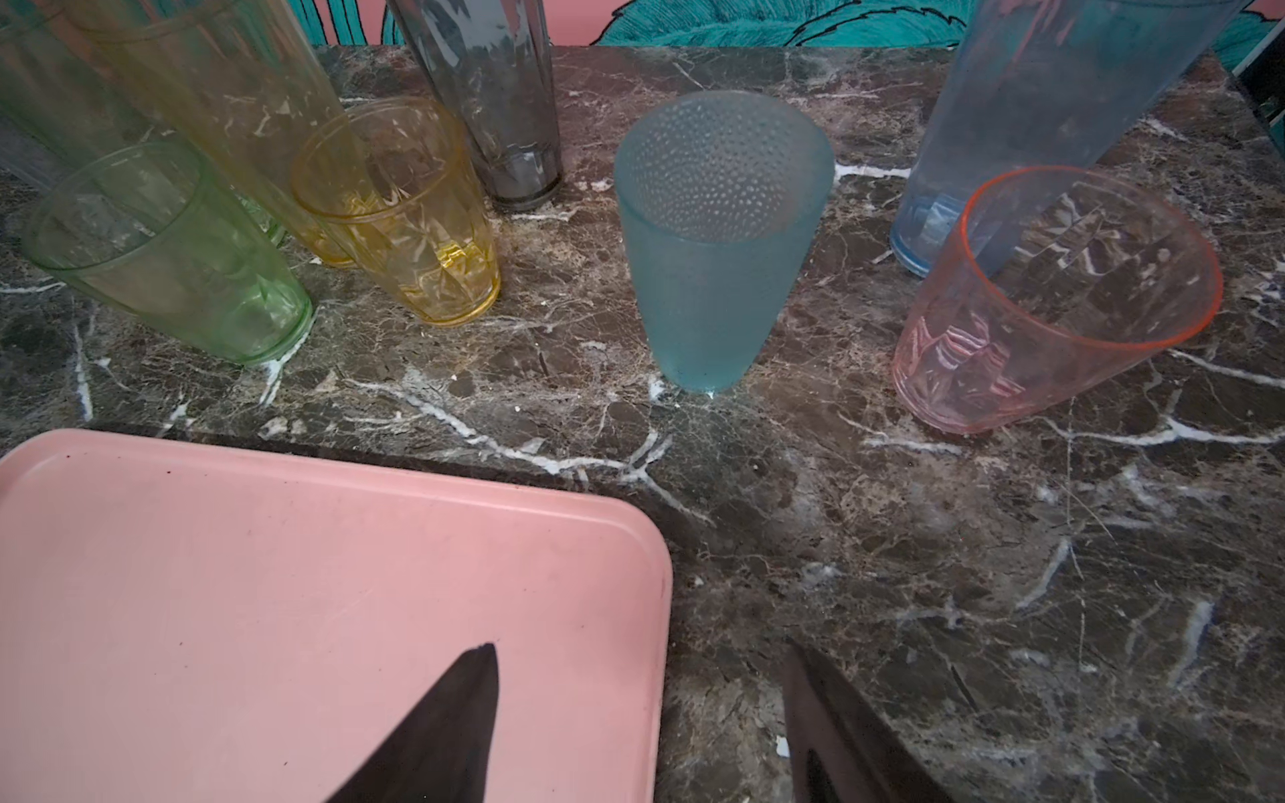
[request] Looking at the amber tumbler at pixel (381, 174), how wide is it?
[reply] around 7.5 centimeters
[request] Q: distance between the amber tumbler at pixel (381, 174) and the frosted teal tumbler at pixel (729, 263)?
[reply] around 21.9 centimeters
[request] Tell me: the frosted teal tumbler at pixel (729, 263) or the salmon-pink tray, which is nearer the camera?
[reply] the frosted teal tumbler
